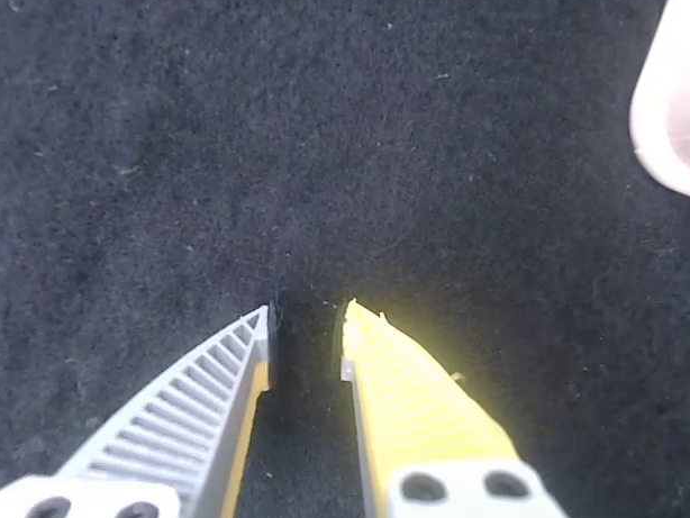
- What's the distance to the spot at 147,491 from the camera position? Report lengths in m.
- 0.069 m
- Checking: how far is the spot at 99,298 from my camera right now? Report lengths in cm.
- 11.7 cm
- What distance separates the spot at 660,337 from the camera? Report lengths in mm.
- 136 mm
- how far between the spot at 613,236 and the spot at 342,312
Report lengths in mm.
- 71 mm
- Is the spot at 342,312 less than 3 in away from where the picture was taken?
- no
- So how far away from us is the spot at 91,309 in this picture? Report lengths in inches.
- 4.6 in
